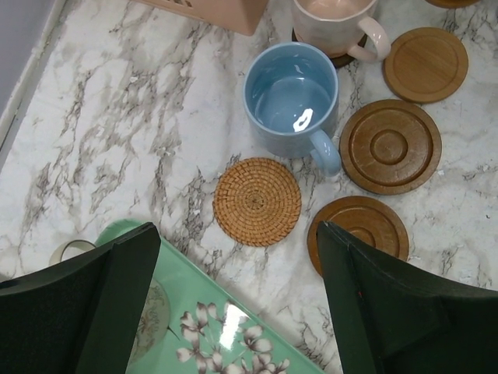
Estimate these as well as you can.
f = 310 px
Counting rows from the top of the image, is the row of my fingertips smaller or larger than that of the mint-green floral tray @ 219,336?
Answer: Smaller
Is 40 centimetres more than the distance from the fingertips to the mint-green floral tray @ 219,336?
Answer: Yes
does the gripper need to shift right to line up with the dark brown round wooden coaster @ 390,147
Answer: Yes
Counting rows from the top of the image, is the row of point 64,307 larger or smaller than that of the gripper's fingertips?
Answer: Larger
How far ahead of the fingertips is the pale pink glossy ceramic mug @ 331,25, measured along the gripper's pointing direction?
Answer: 221 millimetres
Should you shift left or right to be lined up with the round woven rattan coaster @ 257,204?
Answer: Right
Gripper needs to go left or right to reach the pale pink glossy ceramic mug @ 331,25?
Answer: Right
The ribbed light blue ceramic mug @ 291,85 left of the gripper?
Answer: No
